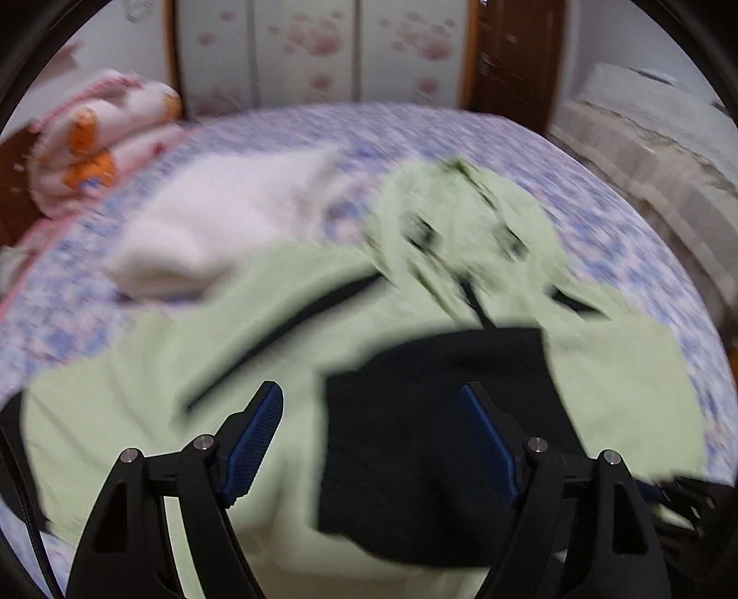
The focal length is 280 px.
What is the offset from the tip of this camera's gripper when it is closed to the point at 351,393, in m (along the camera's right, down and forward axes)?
(-0.010, 0.016, 0.044)

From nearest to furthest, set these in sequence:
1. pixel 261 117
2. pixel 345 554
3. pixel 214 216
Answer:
pixel 345 554, pixel 214 216, pixel 261 117

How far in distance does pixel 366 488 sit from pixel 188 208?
1.046 feet

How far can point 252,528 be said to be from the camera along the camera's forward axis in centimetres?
12.0

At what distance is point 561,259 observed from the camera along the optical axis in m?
0.26

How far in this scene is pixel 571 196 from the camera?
434 millimetres

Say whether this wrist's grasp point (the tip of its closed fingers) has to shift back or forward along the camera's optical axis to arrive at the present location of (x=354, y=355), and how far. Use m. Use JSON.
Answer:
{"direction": "forward", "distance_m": 0.069}

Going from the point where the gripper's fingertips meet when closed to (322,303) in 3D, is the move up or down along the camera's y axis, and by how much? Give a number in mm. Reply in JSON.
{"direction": "up", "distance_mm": 42}

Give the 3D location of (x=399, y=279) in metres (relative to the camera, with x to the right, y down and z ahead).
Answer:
(0.027, -0.028, 0.237)

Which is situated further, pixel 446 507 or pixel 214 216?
pixel 214 216

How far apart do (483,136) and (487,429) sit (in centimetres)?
90.9

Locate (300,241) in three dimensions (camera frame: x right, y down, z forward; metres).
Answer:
(-0.058, -0.062, 0.237)

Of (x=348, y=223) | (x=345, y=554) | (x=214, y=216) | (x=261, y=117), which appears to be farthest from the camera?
(x=261, y=117)

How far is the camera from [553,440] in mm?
159

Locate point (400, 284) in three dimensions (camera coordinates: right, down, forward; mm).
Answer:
(27, -23, 235)

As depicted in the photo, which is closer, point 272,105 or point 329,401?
point 329,401

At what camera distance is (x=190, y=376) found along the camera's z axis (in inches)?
6.76

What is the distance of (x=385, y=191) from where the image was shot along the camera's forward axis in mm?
295

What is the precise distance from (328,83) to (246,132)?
110.8 centimetres

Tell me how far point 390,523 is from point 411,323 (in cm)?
14.5

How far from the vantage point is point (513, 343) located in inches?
7.79

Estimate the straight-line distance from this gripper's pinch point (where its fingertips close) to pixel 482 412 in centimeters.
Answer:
5.7

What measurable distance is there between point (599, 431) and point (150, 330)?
0.38 meters

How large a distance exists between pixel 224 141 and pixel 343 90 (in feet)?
4.00

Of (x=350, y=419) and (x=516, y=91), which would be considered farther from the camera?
(x=516, y=91)

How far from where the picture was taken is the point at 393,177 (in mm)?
326

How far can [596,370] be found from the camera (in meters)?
0.19
